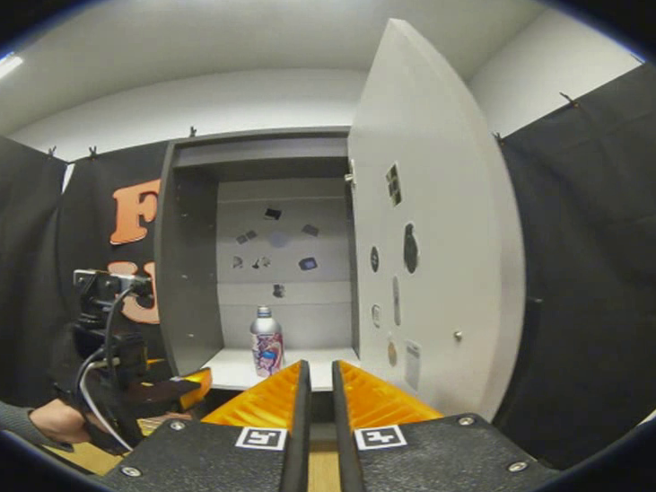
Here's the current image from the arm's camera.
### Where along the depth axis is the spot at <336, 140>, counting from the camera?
about 20.9 inches

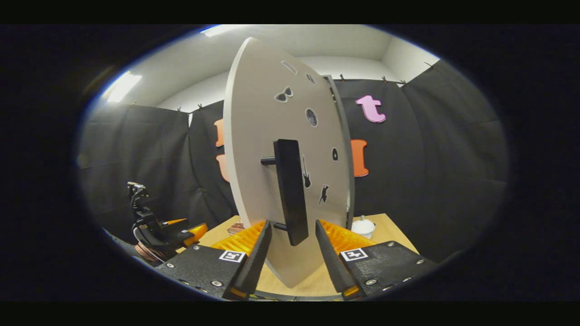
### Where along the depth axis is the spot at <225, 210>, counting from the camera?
about 44.6 inches

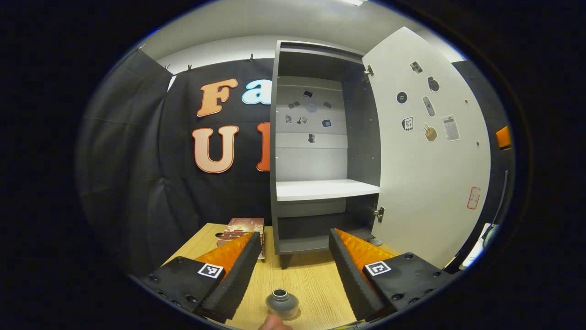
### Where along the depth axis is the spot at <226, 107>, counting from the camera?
about 31.6 inches

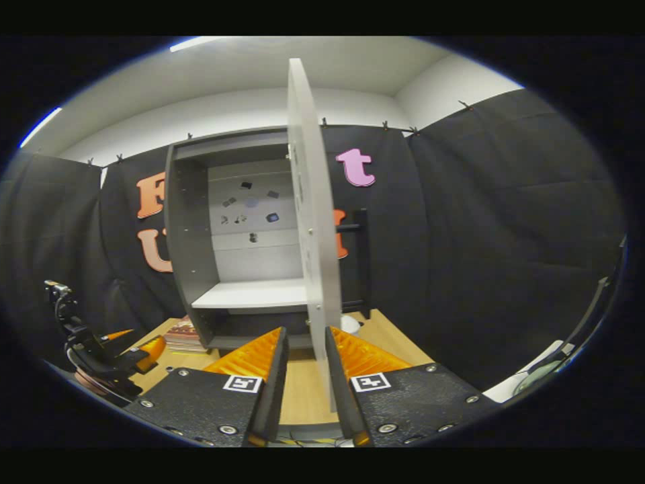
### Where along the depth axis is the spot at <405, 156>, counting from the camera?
about 41.4 inches

